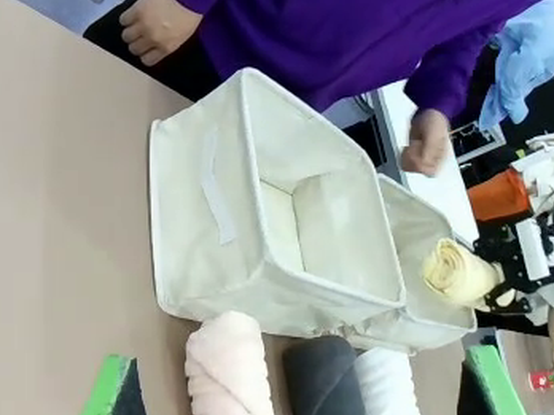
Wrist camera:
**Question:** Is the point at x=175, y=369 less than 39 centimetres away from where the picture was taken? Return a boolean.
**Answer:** False

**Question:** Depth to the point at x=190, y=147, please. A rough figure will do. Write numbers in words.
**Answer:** Fifty-seven centimetres

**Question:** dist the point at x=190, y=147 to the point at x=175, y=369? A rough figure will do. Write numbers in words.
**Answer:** Twenty-two centimetres

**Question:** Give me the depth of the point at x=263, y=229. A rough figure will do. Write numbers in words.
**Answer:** Forty-eight centimetres

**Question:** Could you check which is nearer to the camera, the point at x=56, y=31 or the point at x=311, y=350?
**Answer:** The point at x=56, y=31

